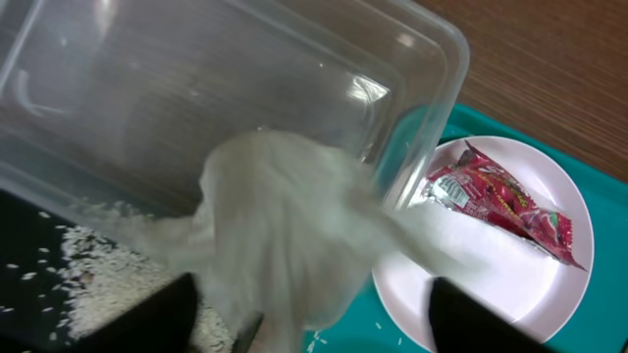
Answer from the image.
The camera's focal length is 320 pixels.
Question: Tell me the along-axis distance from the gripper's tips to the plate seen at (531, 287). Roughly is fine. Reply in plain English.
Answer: Projected onto the approach axis, the distance from the fingertips to the plate comes to 13 centimeters.

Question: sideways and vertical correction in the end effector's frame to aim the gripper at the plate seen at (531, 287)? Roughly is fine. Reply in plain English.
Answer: The alignment correction needed for the plate seen at (531, 287) in the tool frame is 19 centimeters to the right and 13 centimeters down.

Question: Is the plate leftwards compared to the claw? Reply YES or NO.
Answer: NO

